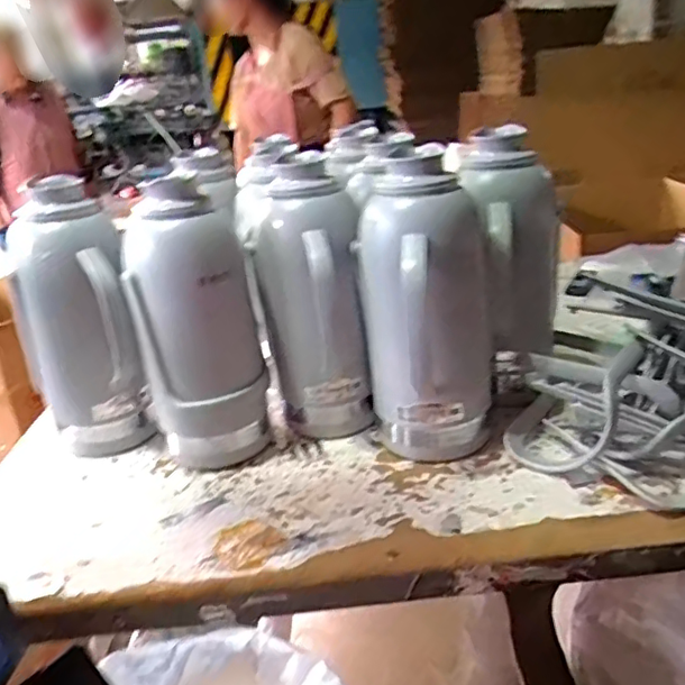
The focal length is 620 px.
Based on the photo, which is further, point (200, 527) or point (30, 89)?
point (30, 89)

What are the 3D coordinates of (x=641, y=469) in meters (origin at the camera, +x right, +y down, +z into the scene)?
(0.362, 0.154, 0.755)

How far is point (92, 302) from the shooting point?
81.8cm

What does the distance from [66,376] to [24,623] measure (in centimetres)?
33.6

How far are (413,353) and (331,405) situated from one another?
0.21 metres

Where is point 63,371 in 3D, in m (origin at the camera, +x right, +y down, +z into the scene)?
(-0.389, 0.040, 0.870)

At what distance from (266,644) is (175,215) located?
499mm

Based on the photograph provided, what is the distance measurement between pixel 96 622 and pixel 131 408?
1.114 ft

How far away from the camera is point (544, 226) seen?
0.92 metres

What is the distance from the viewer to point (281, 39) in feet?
6.69

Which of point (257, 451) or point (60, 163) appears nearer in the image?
point (257, 451)

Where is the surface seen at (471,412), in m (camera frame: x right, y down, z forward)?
(0.167, 0.091, 0.808)

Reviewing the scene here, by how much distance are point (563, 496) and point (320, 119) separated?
169.2 cm

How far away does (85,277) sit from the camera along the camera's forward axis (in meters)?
0.81

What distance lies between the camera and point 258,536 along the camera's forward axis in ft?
2.36

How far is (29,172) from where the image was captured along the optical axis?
251.7 centimetres

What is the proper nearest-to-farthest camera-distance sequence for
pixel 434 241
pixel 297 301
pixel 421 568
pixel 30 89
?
pixel 421 568, pixel 434 241, pixel 297 301, pixel 30 89

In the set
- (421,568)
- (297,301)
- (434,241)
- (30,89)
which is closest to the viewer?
(421,568)

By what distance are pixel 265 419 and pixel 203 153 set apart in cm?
49.0

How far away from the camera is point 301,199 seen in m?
0.84

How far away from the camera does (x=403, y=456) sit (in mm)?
830

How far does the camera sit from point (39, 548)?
0.73 meters
